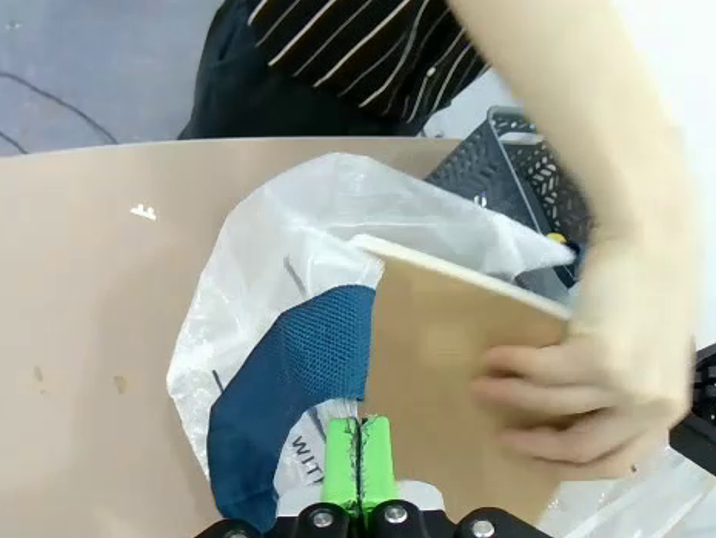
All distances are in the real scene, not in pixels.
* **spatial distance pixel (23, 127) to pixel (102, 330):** 1259 millimetres.
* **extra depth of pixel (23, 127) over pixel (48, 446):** 983 millimetres.
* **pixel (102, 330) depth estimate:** 373 millimetres.
